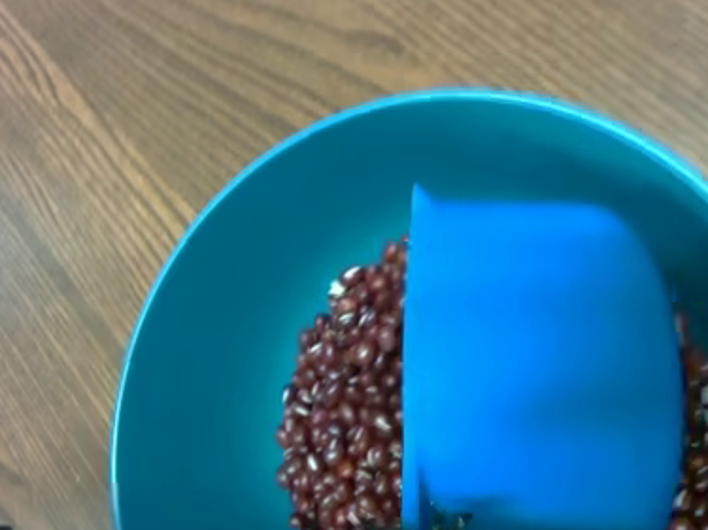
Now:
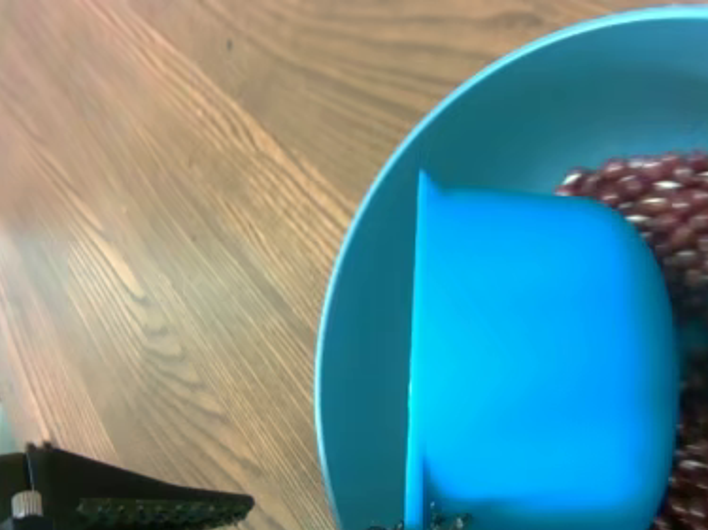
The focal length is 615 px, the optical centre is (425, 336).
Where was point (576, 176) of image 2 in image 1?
hidden
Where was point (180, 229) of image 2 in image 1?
out of view
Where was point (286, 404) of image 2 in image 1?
[62, 404]
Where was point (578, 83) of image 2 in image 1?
[445, 141]
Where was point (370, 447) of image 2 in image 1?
[172, 484]
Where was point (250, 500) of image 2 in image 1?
out of view
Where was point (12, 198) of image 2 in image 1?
out of view
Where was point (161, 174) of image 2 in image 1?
out of view
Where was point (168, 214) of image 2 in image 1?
out of view
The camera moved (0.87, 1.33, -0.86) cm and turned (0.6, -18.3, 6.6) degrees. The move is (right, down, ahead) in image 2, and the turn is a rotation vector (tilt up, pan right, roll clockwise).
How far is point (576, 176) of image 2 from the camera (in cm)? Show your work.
Same point in image 1: hidden, so can't triangulate
Estimated depth ≈ 18.5 cm
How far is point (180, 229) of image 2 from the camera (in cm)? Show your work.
Same point in image 1: out of view, so can't triangulate
Estimated depth ≈ 43.5 cm
